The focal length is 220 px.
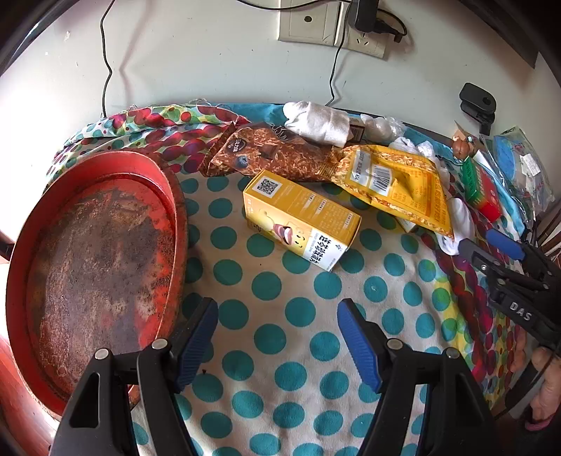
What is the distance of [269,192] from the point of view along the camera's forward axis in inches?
6.00

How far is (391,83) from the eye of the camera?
260mm

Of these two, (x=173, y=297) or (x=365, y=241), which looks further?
(x=365, y=241)

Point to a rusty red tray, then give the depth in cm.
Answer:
(98, 267), 16.7 cm

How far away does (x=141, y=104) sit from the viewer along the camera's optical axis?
276mm

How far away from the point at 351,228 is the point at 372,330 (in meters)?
0.078

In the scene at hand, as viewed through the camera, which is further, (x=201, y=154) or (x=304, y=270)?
(x=201, y=154)

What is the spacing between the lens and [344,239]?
13.7 centimetres

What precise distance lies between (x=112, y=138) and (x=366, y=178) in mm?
388

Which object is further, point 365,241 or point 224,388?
point 365,241

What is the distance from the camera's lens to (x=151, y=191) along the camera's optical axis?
213mm

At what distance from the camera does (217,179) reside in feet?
0.724

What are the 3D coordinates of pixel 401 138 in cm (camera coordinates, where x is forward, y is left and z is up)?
(22.9, -16.7, 13.8)

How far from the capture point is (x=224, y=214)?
20.1 centimetres

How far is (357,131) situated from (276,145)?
14.0cm

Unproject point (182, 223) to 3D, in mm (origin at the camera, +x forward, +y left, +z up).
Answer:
(154, 72, 14)

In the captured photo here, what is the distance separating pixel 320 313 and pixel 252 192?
4.18 inches

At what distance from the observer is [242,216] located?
20.0 centimetres
